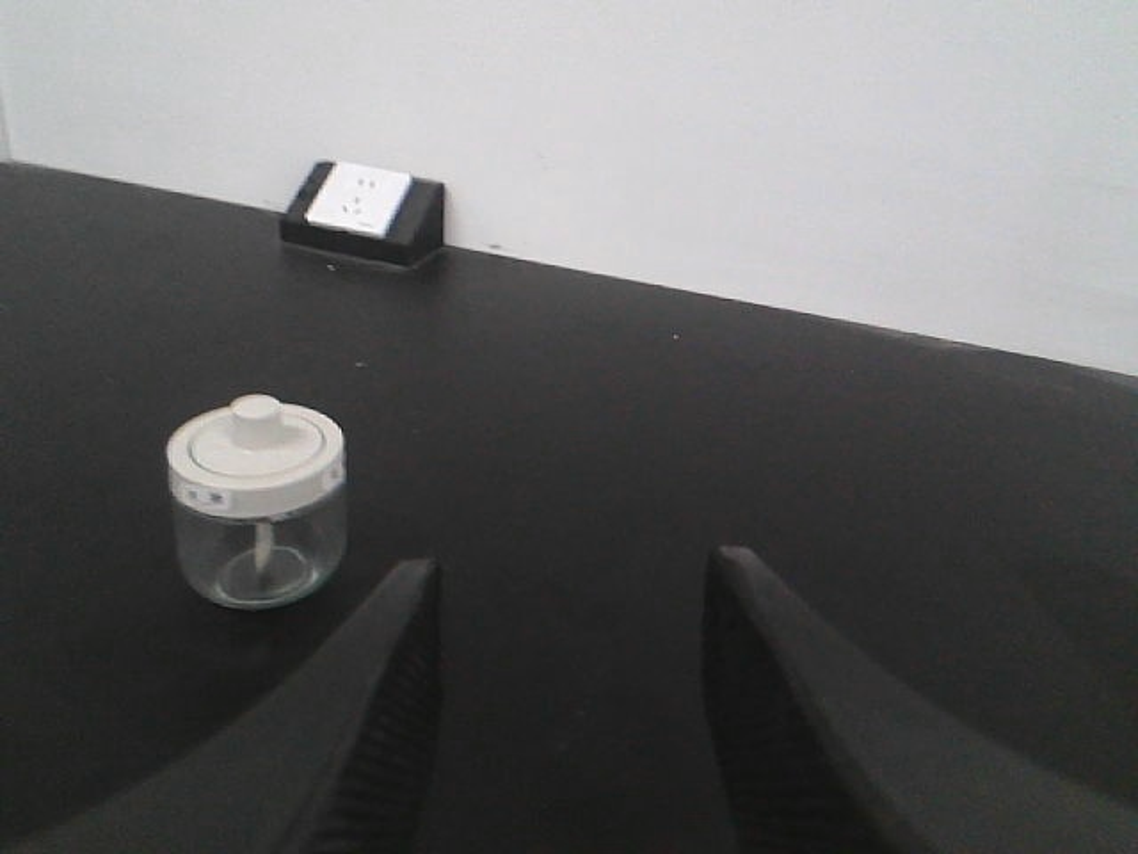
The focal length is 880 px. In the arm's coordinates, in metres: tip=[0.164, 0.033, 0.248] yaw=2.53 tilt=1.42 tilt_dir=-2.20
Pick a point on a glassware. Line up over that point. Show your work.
Glassware: pixel (258, 502)
Spot straight below the gripper: below the image
Offset right in the image: about -0.126 m
Offset up in the image: about 0.242 m
Image right, in the arm's axes = (cos(yaw), sin(yaw)) = (cos(2.53), sin(2.53)) = (-0.819, 0.574)
Image up, in the arm's axes = (-sin(yaw), cos(yaw)) = (-0.574, -0.819)
Move = offset right * image right + offset up * image up = -0.126 * (-0.819, 0.574) + 0.242 * (-0.574, -0.819) = (-0.036, -0.271) m
Goal = tip + move = (0.164, 0.033) + (-0.036, -0.271) = (0.128, -0.238) m
Length of the move = sqrt((-0.036)^2 + (-0.271)^2) = 0.273 m
Lined up to begin with (within 0.02 m)? 0.273 >= 0.02, so no
